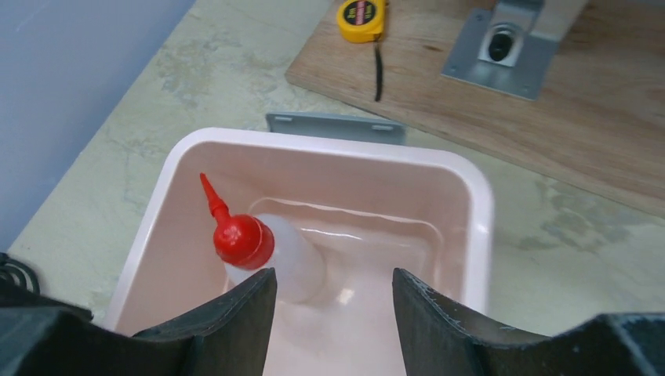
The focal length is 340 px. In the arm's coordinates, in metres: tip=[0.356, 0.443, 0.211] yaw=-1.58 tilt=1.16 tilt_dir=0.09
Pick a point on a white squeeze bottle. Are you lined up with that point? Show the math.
White squeeze bottle: at (259, 243)
Where the gripper would land, going straight down: (376, 310)
Error right in the picture ≈ -0.057 m
Error up in the picture ≈ 0.031 m
Picture right, in the arm's axes = (cos(yaw), sin(yaw)) = (cos(-1.58), sin(-1.58)) = (-0.009, -1.000)
Picture up, in the arm's axes = (-sin(yaw), cos(yaw)) = (1.000, -0.009)
Move = error right × picture right + error up × picture up = -0.057 × (-0.009, -1.000) + 0.031 × (1.000, -0.009) = (0.032, 0.057) m
New position = tip + move = (0.356, 0.443) + (0.032, 0.057) = (0.388, 0.500) m
Distance to move = √(0.032² + 0.057²) = 0.065 m
Lined up (within 0.02 m)? 0.065 ≥ 0.02, so no
